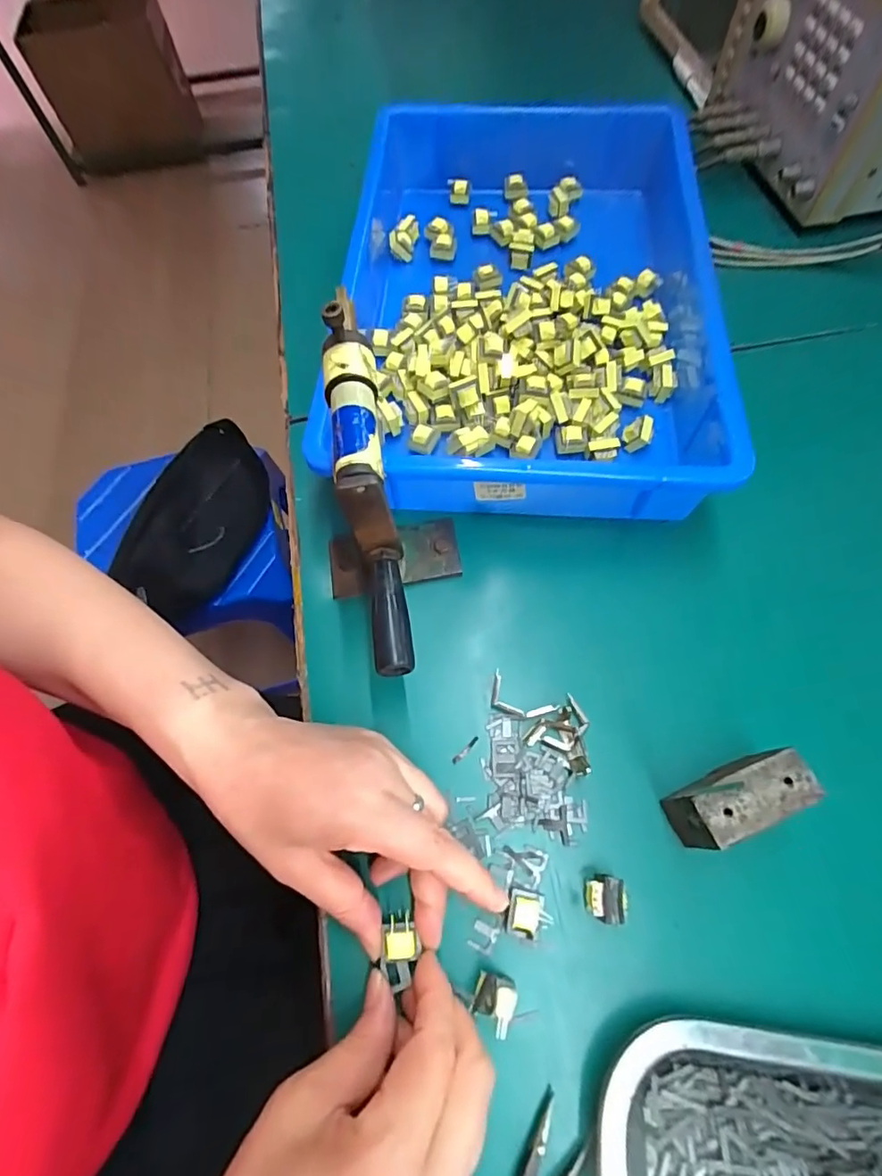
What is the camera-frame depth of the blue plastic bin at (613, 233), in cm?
39.9
